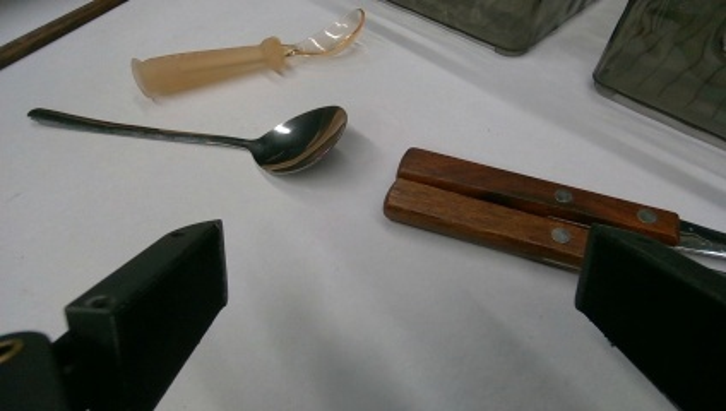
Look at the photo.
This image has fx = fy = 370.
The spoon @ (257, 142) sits 16.9 centimetres from the camera.
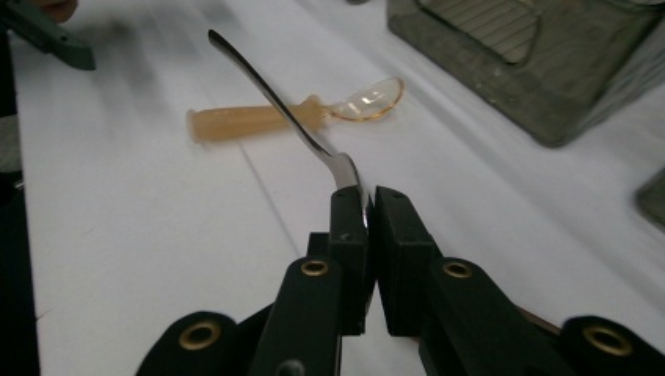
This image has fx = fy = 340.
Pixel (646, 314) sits 13.2 centimetres from the camera.
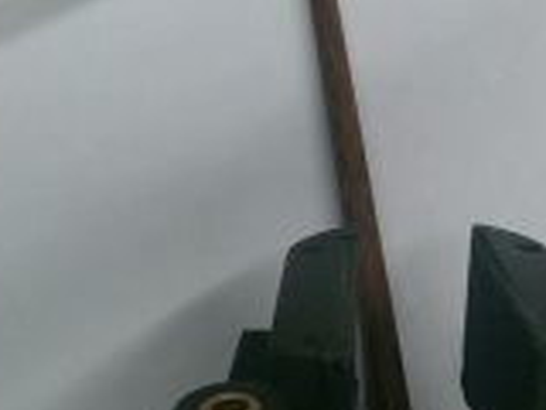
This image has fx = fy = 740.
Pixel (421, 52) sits 15.0 centimetres from the camera.
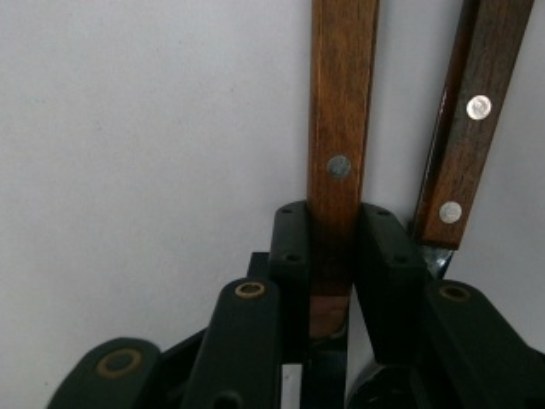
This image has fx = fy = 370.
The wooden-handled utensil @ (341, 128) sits 7.4 centimetres from the camera.
